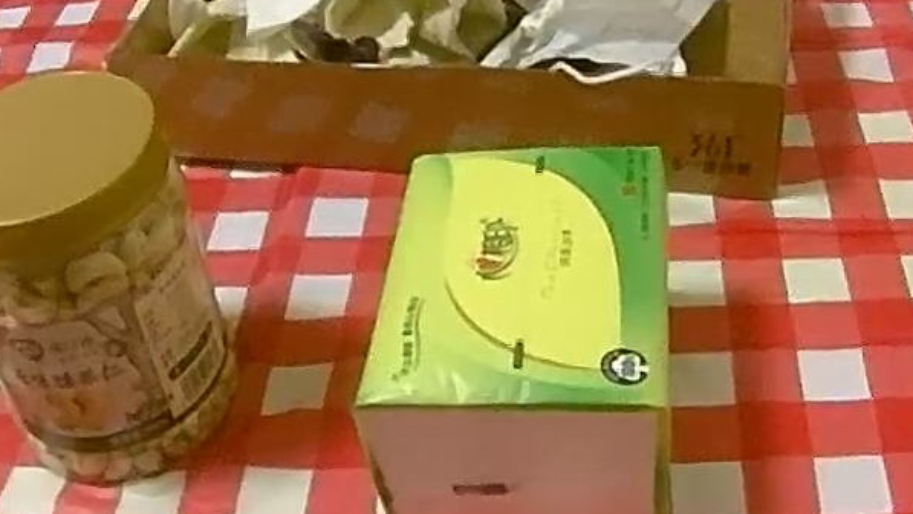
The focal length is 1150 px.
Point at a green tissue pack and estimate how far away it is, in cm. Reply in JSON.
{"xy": [525, 329], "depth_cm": 36.6}
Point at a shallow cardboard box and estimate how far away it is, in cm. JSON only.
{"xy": [753, 118], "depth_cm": 49.9}
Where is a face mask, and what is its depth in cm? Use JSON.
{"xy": [624, 11], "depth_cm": 51.7}
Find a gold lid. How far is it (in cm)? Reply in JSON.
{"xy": [45, 158], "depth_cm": 38.6}
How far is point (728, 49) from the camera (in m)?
0.620
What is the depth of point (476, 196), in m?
0.419
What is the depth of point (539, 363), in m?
0.356
